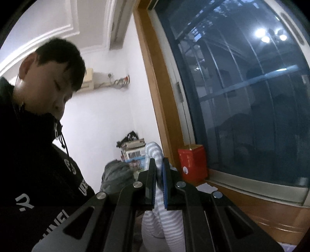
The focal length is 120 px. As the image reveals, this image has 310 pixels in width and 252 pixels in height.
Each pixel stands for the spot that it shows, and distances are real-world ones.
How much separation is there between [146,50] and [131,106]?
0.829 metres

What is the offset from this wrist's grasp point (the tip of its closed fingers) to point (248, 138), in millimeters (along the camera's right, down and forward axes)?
(353, -9, 225)

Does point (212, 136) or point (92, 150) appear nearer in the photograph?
point (212, 136)

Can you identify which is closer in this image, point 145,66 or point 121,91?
point 145,66

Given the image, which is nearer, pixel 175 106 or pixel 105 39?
pixel 175 106

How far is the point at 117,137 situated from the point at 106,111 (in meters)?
0.340

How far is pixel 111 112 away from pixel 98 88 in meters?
0.346

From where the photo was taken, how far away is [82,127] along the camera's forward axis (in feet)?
3.939

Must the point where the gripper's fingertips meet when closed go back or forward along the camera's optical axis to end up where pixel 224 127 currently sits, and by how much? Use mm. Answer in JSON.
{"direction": "forward", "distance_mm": 335}

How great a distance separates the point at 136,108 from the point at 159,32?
0.779 m

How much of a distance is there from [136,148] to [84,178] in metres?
0.806

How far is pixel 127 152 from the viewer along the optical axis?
1.055 meters

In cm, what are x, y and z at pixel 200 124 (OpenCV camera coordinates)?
(23.4, -3.5, 60.8)

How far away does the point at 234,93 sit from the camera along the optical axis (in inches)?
14.90

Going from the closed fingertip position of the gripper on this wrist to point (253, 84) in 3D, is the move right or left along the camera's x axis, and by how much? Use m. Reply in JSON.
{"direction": "right", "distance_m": 0.340}

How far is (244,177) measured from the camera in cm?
37.6

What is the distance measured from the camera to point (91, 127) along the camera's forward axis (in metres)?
1.240

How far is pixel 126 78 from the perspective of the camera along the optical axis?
1281mm

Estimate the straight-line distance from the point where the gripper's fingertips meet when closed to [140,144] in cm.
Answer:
103.5

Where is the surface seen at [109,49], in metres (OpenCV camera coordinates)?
(-0.677, -1.178, 1.317)

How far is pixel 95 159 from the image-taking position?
1244 mm

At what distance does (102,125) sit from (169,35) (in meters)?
1.154

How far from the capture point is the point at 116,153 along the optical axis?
133.3cm

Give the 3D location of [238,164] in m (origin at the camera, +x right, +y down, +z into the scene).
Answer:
(0.353, 0.145, 0.410)

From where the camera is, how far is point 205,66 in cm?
47.5
